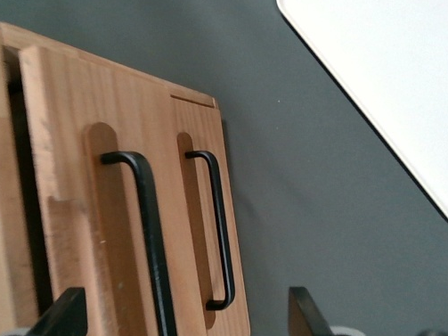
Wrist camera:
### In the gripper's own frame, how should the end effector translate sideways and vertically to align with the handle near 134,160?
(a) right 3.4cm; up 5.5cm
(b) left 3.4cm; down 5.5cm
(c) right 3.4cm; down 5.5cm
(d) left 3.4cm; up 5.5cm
(d)

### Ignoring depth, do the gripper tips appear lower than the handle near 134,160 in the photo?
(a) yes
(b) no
(a)

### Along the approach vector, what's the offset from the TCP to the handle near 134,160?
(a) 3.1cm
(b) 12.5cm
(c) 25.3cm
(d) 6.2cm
(d)

